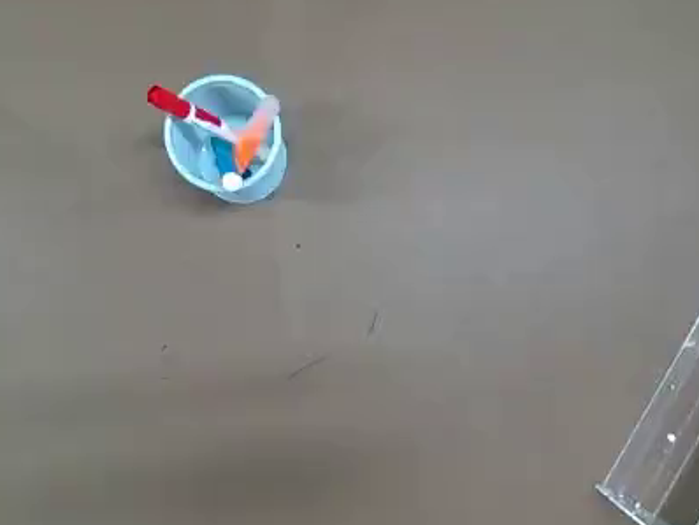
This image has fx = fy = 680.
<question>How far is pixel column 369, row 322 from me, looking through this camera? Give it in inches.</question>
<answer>It's roughly 24.7 in from the lens.</answer>
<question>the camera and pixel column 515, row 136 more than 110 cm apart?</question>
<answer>nope</answer>
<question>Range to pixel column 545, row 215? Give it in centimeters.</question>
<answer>62.8 cm, roughly.</answer>
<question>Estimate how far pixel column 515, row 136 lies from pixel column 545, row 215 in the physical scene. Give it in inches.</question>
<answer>About 3.1 in apart.</answer>
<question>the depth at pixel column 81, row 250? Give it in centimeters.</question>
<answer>Its depth is about 63.9 cm.</answer>
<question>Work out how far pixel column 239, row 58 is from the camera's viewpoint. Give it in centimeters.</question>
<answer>Approximately 64.4 cm.</answer>
